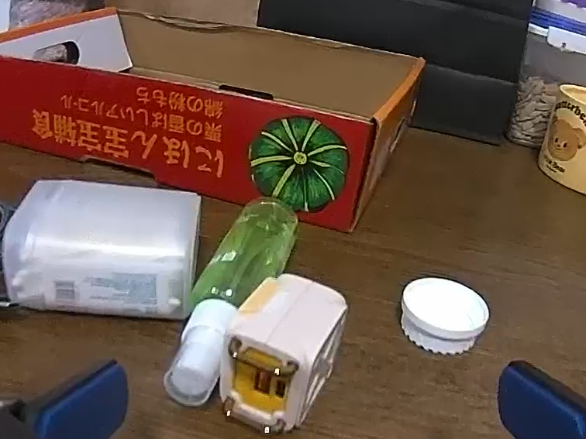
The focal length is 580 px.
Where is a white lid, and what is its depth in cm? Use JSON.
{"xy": [445, 315], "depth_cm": 26.0}
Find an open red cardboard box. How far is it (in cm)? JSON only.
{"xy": [160, 135], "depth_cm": 35.1}
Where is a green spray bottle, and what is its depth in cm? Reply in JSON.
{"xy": [242, 267], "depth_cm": 25.2}
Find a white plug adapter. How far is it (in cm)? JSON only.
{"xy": [280, 356], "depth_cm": 19.0}
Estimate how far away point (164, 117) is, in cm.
34.4
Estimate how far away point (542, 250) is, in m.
0.366
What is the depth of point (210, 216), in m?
0.345
